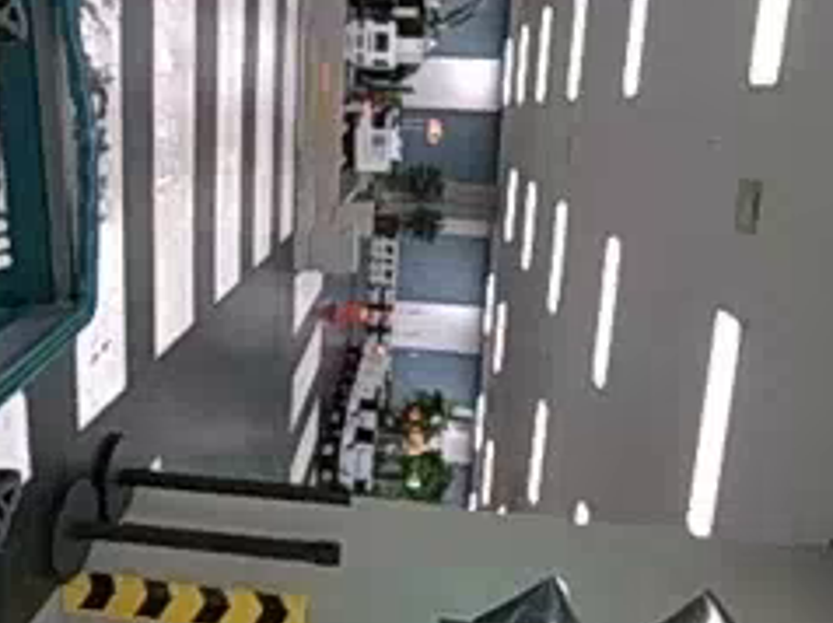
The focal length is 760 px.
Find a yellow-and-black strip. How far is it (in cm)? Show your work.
Position in the image: (260, 617)
Endpoints: (64, 588), (307, 621)
Size in pixels = √((307 − 64)² + (621 − 588)²) = 245 px
True size ≈ 79.7 cm
Depth = focal length × true size ÷ size in pixels = 760 × 79.7 ÷ 245 = 247.2 cm
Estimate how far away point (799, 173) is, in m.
3.258
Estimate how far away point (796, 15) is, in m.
3.394
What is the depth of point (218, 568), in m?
2.556
